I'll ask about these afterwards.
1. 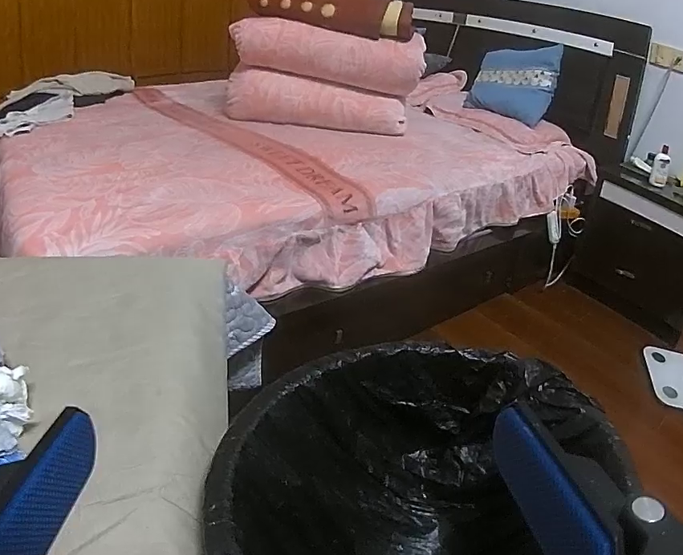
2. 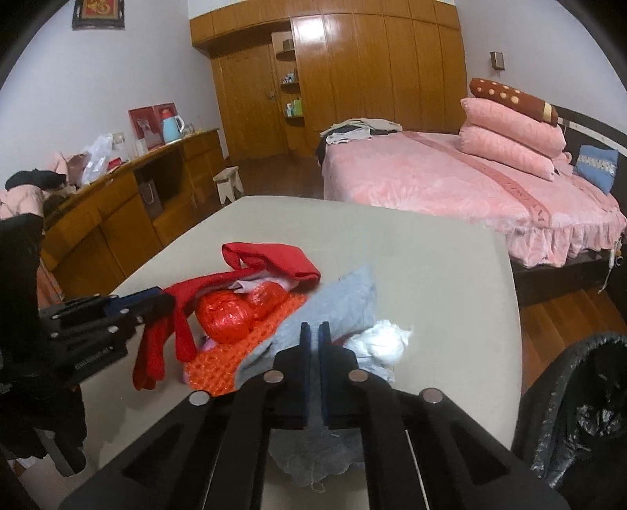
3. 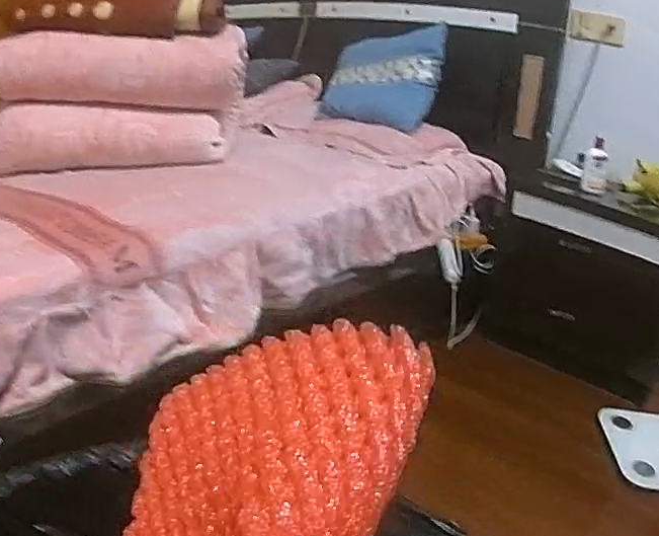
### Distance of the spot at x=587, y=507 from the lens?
1.06 meters.

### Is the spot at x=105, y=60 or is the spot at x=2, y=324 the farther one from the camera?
the spot at x=105, y=60

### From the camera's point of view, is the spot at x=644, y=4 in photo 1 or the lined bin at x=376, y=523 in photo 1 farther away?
The spot at x=644, y=4 in photo 1 is the farther one.

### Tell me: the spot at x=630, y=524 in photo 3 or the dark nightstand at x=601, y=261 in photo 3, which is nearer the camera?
Closer: the spot at x=630, y=524 in photo 3

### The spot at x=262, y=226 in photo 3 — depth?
Estimated at 1.11 meters.

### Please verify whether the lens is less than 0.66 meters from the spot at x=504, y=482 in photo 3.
No

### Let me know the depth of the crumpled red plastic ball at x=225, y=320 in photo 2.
0.19 meters.

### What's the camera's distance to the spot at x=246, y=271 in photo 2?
Depth: 0.24 meters.

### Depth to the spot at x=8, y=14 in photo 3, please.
Roughly 1.26 meters.

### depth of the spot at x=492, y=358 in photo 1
The spot at x=492, y=358 in photo 1 sits about 0.46 meters away.

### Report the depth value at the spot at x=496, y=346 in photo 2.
I'd estimate 0.18 meters.

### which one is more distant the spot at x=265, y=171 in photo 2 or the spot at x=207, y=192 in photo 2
The spot at x=265, y=171 in photo 2, by depth.

